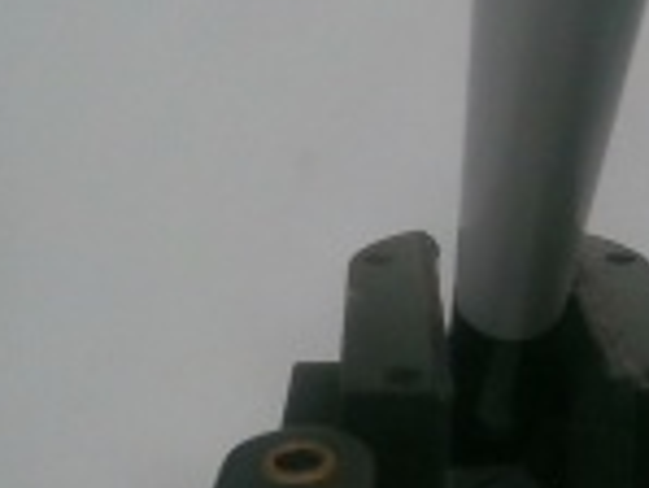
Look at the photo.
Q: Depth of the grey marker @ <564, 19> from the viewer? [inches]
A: 2.4 in
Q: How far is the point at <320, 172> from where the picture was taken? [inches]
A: 6.2 in
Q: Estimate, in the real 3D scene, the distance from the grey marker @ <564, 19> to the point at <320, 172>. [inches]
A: 3.8 in
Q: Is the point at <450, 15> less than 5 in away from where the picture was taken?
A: no
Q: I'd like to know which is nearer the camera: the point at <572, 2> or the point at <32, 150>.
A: the point at <572, 2>
